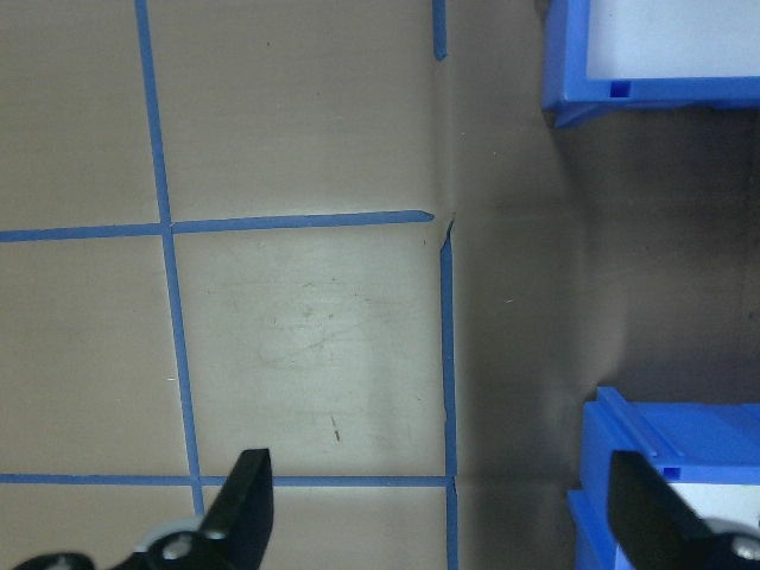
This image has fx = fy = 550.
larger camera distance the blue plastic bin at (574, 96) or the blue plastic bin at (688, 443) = the blue plastic bin at (688, 443)
